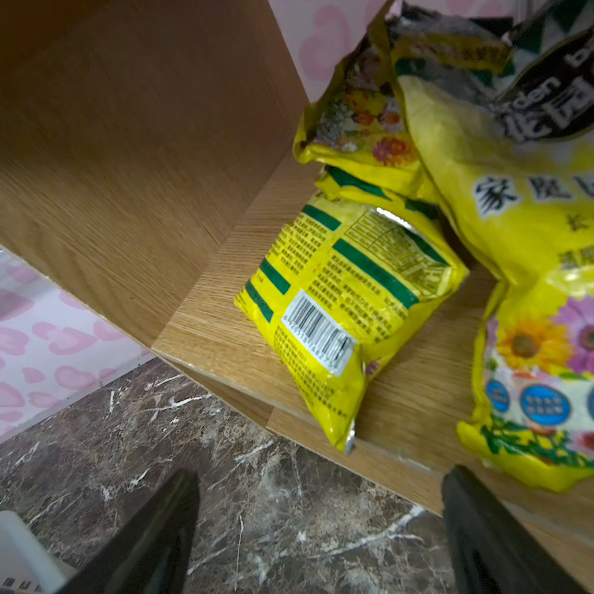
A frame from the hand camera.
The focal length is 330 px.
What's the approach-axis offset to the white basket at [3, 560] from the fingertips? Use cm.
10.5 cm.
How big is the sideways gap from the hand to the white basket at [3, 560], and which way? Use cm.
Just about 28.3 cm left.
